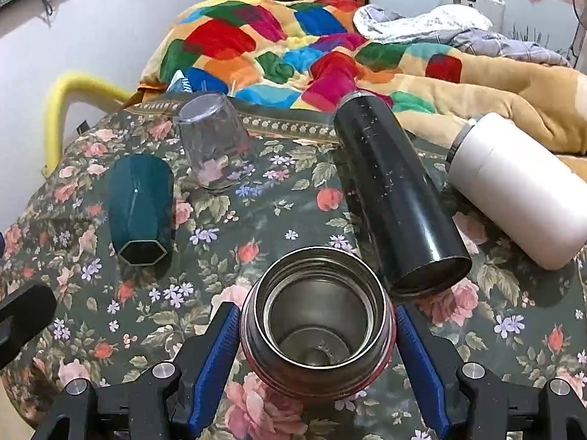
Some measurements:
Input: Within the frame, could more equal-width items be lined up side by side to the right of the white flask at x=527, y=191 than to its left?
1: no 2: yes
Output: 1
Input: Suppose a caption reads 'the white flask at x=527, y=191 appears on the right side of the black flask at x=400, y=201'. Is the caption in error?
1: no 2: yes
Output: 1
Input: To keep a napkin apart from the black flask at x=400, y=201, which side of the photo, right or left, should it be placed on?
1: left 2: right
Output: 1
